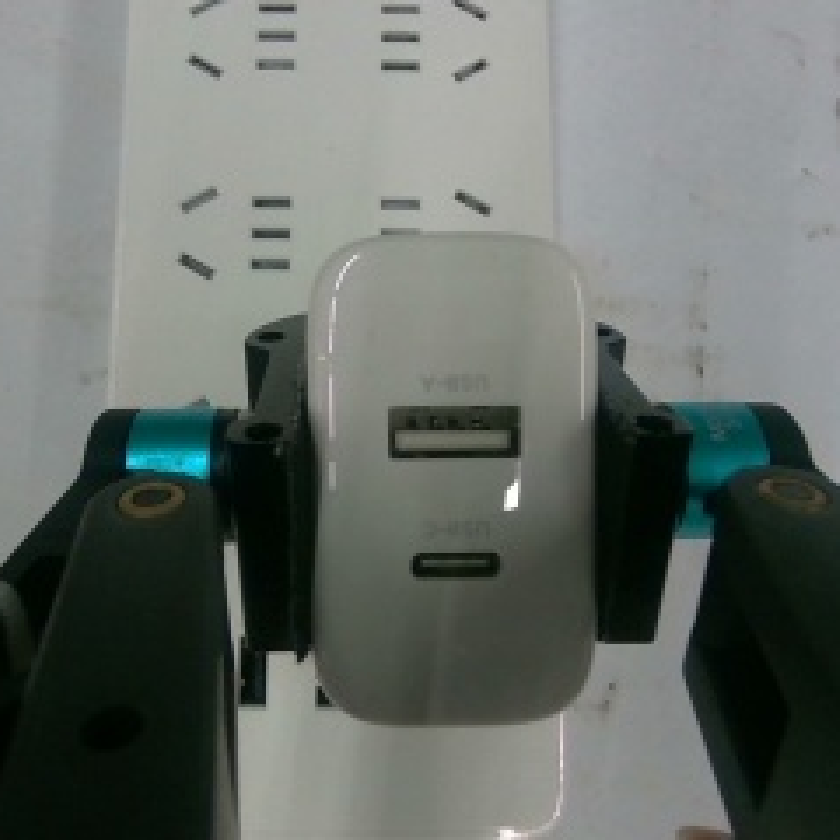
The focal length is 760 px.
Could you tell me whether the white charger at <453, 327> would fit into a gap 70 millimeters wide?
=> yep
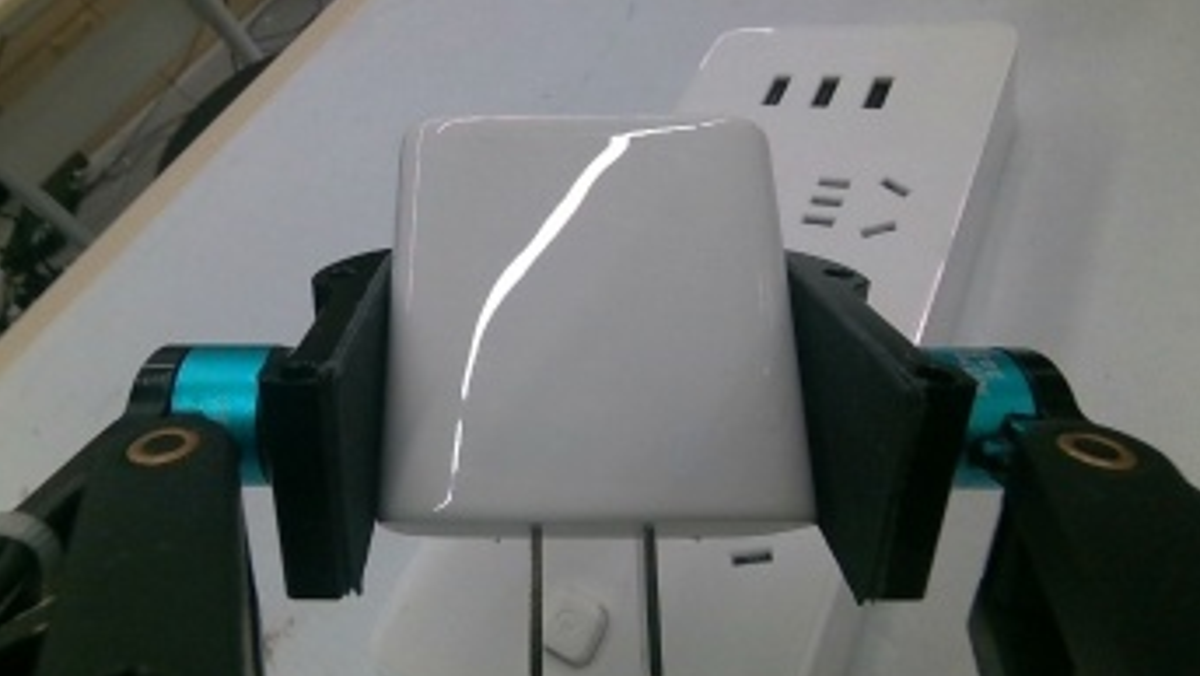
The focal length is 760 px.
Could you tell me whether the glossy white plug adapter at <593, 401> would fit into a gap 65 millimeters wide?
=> yep
